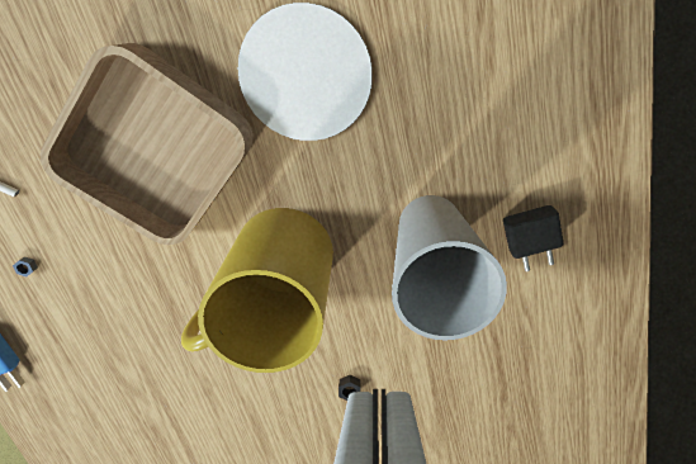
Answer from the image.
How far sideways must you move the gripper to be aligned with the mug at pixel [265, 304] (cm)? Left 8.5 cm.
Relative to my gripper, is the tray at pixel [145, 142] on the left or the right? Left.
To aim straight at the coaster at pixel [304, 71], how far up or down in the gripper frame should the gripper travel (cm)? Up 5.8 cm.
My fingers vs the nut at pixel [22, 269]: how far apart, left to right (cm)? Left 27.6 cm.
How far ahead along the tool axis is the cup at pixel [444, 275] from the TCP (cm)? 20.6 cm.
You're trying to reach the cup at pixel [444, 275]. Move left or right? Right.
